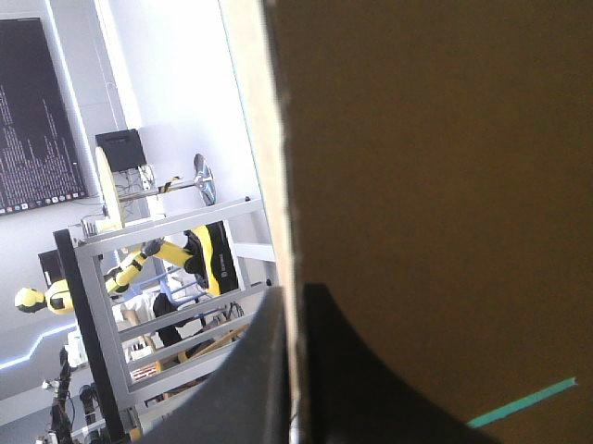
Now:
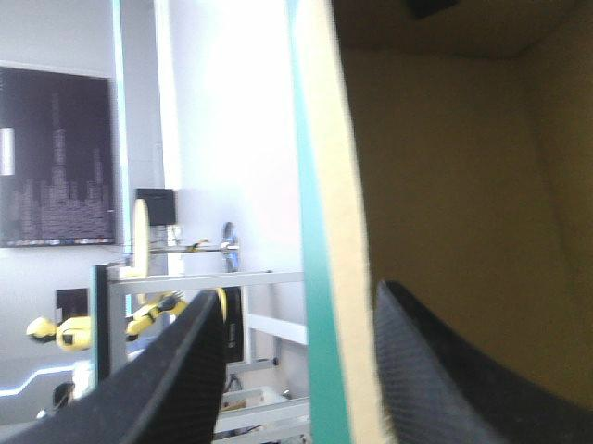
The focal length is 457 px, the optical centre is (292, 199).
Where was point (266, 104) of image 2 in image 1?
[209, 19]
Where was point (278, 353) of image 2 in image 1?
[270, 274]
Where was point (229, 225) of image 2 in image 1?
[198, 157]
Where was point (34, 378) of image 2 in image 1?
[41, 341]
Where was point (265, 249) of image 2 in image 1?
[239, 177]
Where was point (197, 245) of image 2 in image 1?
[170, 184]
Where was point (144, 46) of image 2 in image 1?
out of view
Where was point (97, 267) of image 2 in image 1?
[57, 234]
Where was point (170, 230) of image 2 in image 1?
[141, 172]
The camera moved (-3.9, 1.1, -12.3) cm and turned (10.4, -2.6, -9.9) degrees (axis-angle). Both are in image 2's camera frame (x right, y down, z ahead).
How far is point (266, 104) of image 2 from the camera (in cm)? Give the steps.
Same point in image 1: (209, 19)
Lens distortion: small
Without the rotation = (209, 19) rotated by (-10.4, 2.6, 9.9) degrees = (257, 101)
Shift in x = 257 - 266 = -9 px, too small to triangulate
Depth ≈ 293.4 cm
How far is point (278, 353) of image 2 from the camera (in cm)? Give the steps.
Same point in image 1: (270, 274)
Lens distortion: small
Without the rotation = (270, 274) rotated by (-10.4, 2.6, 9.9) degrees = (270, 359)
Shift in x = 270 - 278 = -8 px, too small to triangulate
Depth ≈ 278.5 cm
